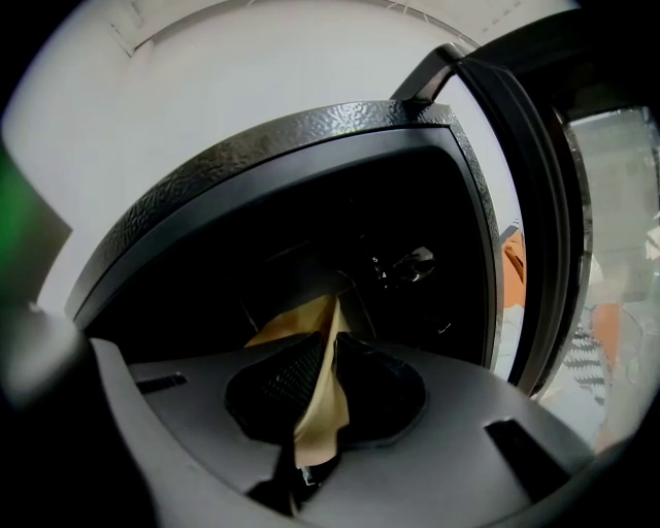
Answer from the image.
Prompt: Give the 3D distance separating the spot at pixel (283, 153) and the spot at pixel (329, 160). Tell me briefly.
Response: The distance is about 1.9 cm.

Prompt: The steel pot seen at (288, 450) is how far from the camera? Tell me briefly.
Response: No steel pot in view, so I can't say.

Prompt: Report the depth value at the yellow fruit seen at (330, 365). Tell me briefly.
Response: No yellow fruit in view, so I can't say.

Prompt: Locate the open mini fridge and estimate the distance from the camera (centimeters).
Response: (310, 154), 5.6 cm

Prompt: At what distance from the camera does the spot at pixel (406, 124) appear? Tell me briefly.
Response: Around 6.2 cm.

